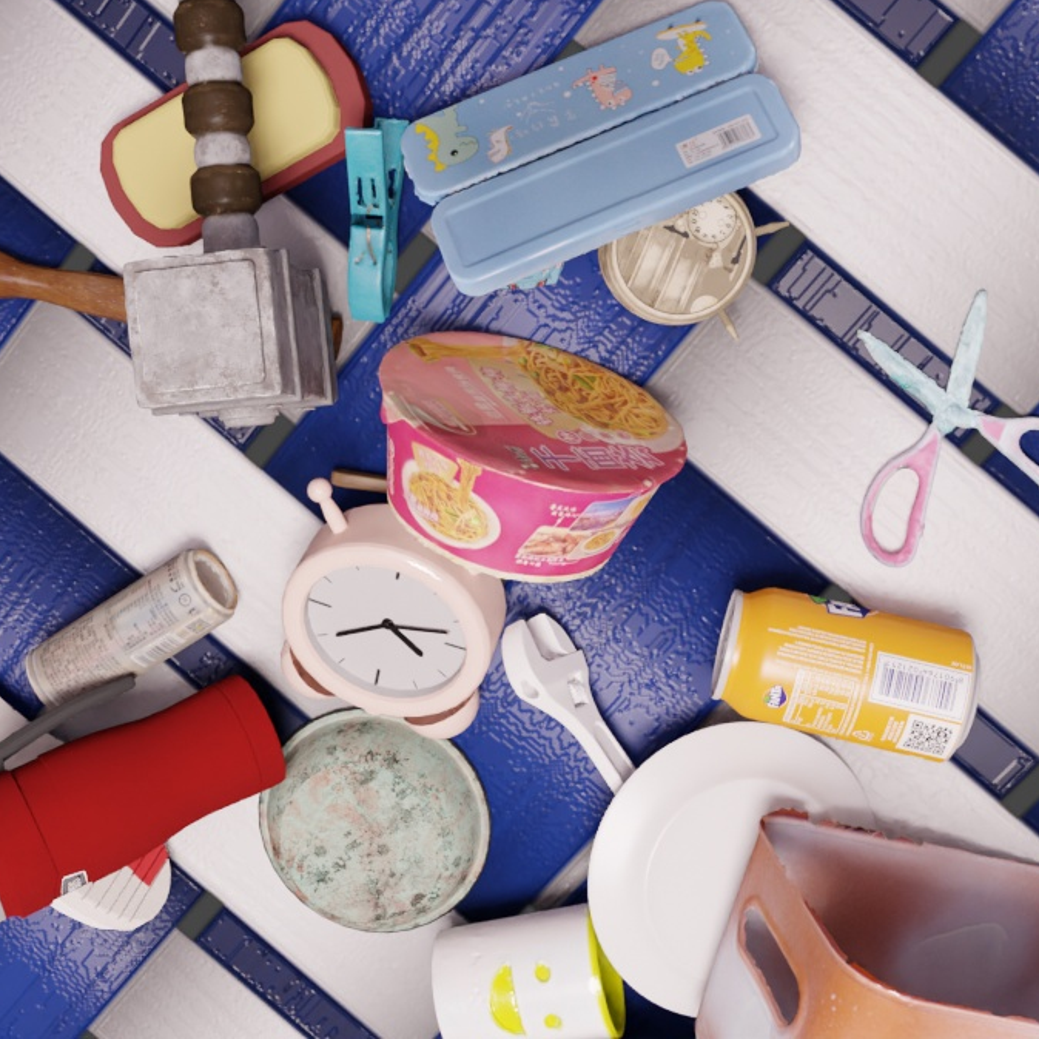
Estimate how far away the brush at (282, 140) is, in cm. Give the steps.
Edge pixels: (113, 207), (355, 63)
Physical span across the line of sight: about 17.0 cm
Span in the image = sqrt((355 - 113)^2 + (207 - 63)^2) = 282 px
Focal length: about 1410 px
Depth = focal length * physical span / span in the image = 1410 * 17.0 / 282 = 85.0 cm
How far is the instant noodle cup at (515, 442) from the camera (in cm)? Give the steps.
Edge pixels: (386, 457), (687, 457)
Physical span across the line of sight: about 17.1 cm
Span in the image = 687 - 386 = 301 px
Depth = focal length * physical span / span in the image = 1410 * 17.1 / 301 = 80.1 cm
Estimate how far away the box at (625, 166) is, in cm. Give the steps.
Edge pixels: (433, 231), (776, 85)
Physical span across the line of sight: about 21.0 cm
Span in the image = sqrt((776 - 433)^2 + (231 - 85)^2) = 373 px
Depth = focal length * physical span / span in the image = 1410 * 21.0 / 373 = 79.4 cm
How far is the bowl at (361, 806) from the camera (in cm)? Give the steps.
Edge pixels: (258, 819), (489, 819)
Physical span across the line of sight: about 15.0 cm
Span in the image = 489 - 258 = 231 px
Depth = focal length * physical span / span in the image = 1410 * 15.0 / 231 = 91.6 cm
